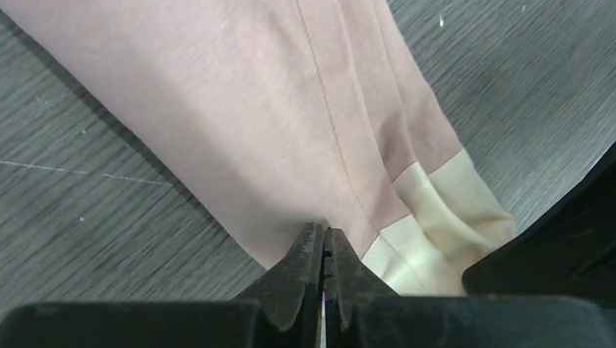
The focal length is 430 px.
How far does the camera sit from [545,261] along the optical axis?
0.138 m

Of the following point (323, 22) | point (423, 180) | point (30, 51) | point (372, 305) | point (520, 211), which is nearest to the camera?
point (372, 305)

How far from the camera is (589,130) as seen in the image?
228 millimetres

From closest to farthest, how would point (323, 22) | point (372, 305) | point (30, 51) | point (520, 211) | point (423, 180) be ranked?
1. point (372, 305)
2. point (30, 51)
3. point (323, 22)
4. point (423, 180)
5. point (520, 211)

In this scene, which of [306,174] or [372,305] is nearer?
[372,305]

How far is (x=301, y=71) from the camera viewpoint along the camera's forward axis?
0.476 feet

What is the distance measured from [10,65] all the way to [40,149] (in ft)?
0.075

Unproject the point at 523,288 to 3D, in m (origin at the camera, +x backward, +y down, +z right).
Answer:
(-0.136, 0.038, 0.072)

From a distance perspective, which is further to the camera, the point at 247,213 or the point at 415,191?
the point at 415,191

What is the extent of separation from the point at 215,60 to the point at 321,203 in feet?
0.196

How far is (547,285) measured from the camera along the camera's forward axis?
0.132 meters

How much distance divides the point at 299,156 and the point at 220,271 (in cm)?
4.9

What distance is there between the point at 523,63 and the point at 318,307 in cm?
16.6

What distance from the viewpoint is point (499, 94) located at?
0.192 meters

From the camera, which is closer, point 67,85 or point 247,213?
point 67,85

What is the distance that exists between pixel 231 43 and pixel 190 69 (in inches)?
0.60

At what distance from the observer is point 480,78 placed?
0.185 meters

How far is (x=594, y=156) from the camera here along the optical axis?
234 millimetres

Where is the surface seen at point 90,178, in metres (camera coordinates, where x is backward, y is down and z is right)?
(-0.127, 0.001, -0.063)

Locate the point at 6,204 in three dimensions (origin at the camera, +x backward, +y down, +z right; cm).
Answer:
(-11.9, 0.9, -8.2)

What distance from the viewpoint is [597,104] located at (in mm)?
226

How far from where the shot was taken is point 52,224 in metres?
0.125

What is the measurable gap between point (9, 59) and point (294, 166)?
0.277 ft
